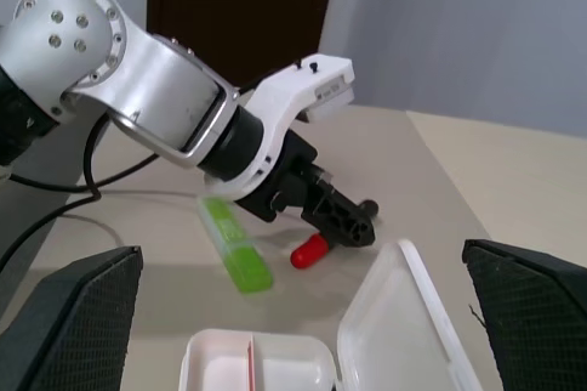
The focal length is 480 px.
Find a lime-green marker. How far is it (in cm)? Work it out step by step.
Pixel: (235, 244)
Endpoints: (218, 253), (247, 236)
Apparent size = √((247 − 218)² + (253 − 236)²) = 34 px
Actual size ≈ 2.8 cm
Distance = focal length × actual size / apparent size = 480 × 2.8 / 34 = 39.5 cm
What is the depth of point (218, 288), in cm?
35.8
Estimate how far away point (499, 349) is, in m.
0.09
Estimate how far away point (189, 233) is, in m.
0.40
